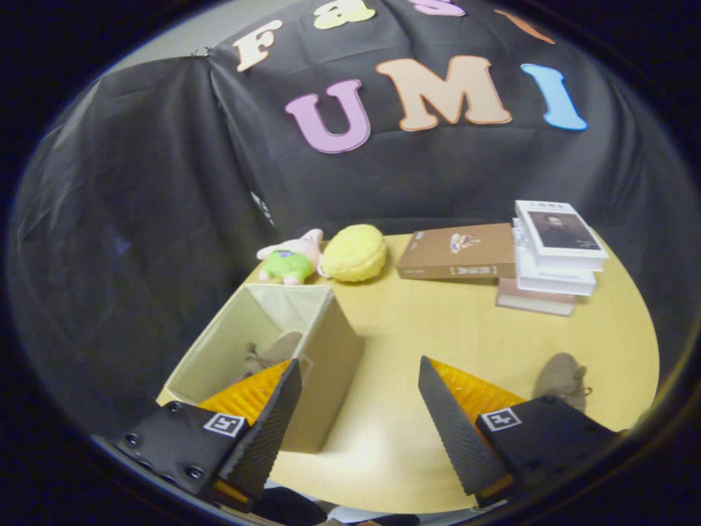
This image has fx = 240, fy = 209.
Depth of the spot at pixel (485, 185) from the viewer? Looks like 66.1 cm.
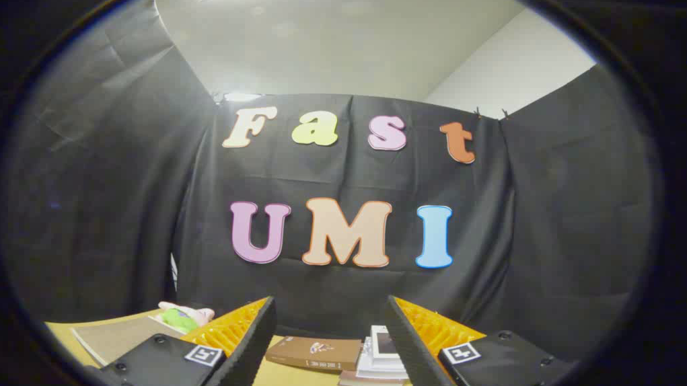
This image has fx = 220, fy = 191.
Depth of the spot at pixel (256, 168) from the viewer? Looks like 105.4 cm.
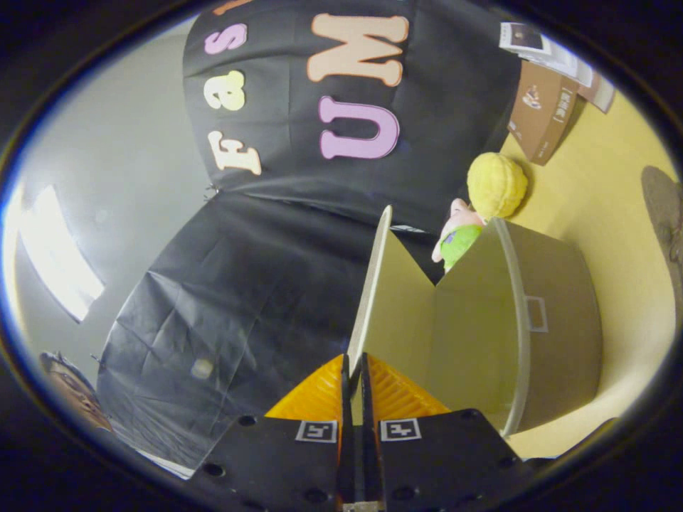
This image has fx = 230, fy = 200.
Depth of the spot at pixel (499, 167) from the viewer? Looks like 35.7 cm.
